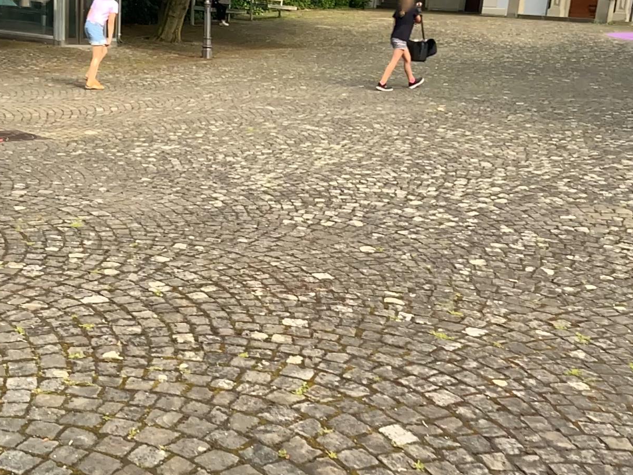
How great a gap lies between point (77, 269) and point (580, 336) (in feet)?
7.39

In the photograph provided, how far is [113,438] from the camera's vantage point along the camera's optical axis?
2.33 meters

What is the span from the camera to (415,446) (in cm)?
248

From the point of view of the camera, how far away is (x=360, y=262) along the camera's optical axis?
442 cm

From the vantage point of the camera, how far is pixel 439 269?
4.39m

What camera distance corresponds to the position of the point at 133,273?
3877 millimetres

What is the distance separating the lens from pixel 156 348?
3017 millimetres

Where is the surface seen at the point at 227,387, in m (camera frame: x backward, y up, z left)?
(-2.75, -0.49, 0.29)

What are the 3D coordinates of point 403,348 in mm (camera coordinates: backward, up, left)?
(-3272, -429, -337)

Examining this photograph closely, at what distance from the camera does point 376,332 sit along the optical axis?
11.2 feet

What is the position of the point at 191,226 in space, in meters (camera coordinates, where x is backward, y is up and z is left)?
(-4.80, 0.06, 0.72)

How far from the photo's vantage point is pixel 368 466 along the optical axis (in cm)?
234

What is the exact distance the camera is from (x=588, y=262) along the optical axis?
15.4 ft
